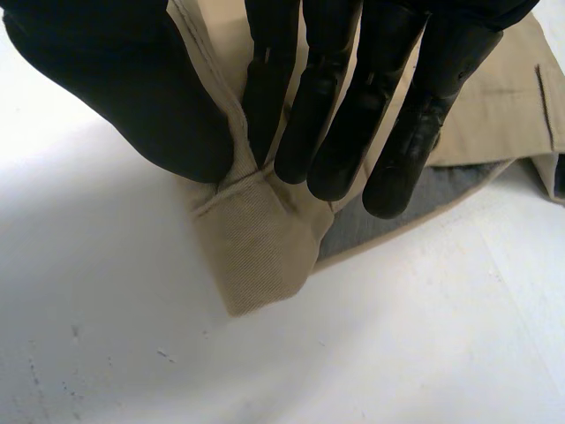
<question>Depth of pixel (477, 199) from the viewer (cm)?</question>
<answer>The estimated depth of pixel (477, 199) from the camera is 23.6 cm.</answer>
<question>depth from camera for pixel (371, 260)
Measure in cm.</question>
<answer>In camera coordinates, pixel (371, 260) has a depth of 18.2 cm.</answer>
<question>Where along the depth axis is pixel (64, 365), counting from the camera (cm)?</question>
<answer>The range from the camera to pixel (64, 365) is 12.0 cm.</answer>
